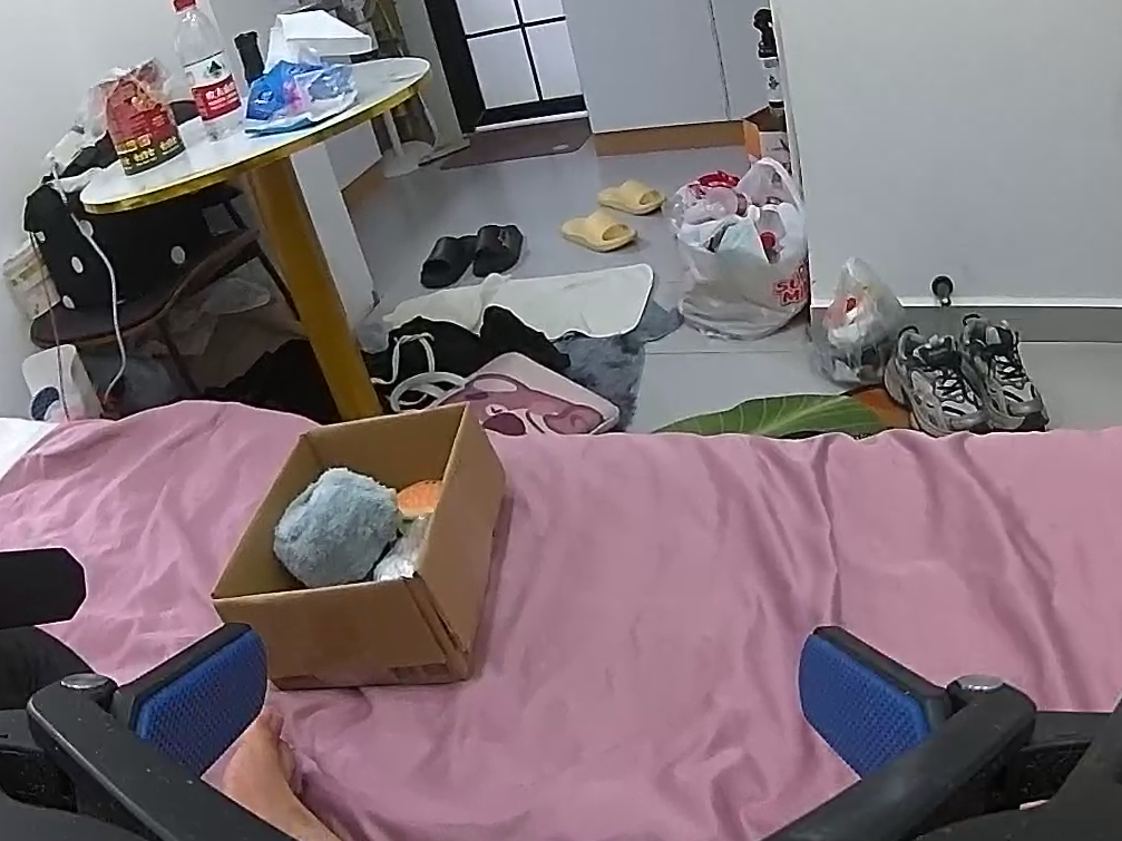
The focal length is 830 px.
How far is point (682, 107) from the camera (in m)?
2.341
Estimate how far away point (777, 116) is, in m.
1.704
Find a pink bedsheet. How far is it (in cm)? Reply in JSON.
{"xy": [663, 573], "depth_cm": 52.0}
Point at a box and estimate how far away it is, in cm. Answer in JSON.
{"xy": [372, 633], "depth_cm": 45.6}
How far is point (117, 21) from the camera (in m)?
1.407
